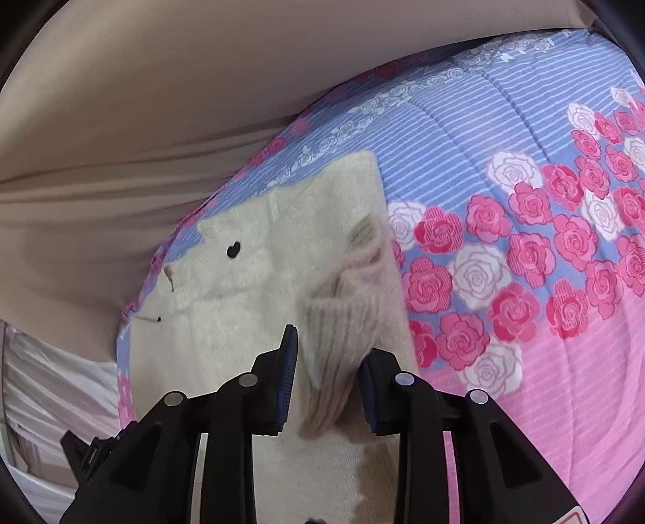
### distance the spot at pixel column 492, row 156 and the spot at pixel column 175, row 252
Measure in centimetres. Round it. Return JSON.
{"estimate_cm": 44}

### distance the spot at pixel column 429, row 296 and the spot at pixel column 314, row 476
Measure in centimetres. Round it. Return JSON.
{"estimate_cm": 13}

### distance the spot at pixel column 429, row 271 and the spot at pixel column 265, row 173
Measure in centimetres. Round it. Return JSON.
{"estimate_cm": 23}

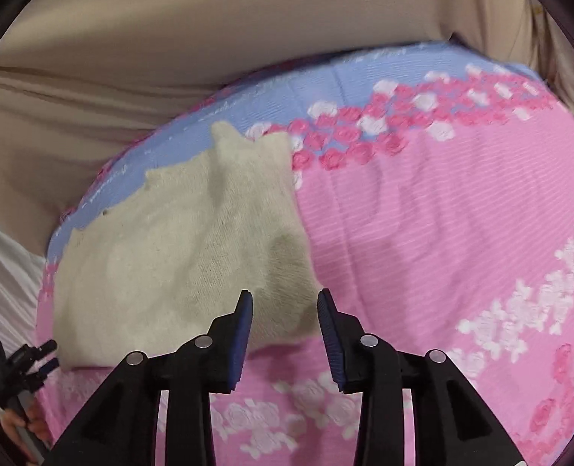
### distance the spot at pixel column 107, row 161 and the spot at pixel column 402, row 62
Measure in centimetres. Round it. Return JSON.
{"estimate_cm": 70}

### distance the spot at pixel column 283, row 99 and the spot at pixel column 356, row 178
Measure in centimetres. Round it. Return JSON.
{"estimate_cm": 18}

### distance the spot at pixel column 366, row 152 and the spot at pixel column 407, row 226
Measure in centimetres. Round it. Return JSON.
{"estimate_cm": 9}

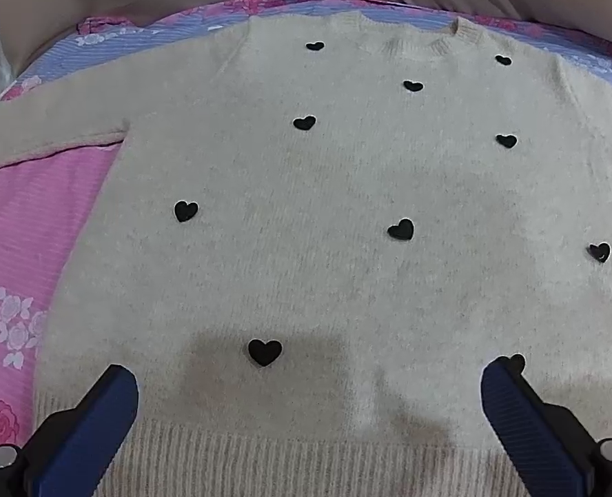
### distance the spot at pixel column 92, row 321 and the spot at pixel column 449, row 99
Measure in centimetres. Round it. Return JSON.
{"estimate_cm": 37}

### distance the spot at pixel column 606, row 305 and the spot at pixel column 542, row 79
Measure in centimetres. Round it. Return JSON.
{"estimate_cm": 27}

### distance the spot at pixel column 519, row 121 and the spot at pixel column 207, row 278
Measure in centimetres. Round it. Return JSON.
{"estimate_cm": 32}

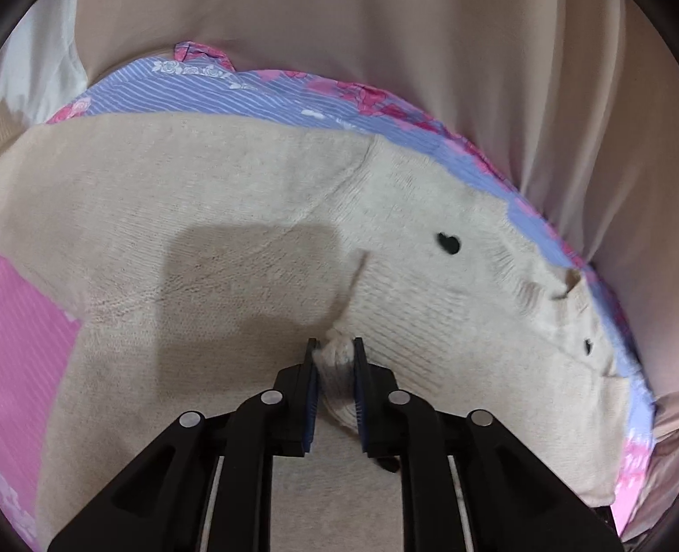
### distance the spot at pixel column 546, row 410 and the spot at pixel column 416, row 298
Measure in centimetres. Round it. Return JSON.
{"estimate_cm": 13}

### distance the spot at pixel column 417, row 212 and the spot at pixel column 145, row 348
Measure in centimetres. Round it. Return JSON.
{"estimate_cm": 16}

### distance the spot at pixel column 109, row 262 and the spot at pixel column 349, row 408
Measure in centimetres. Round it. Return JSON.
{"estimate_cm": 13}

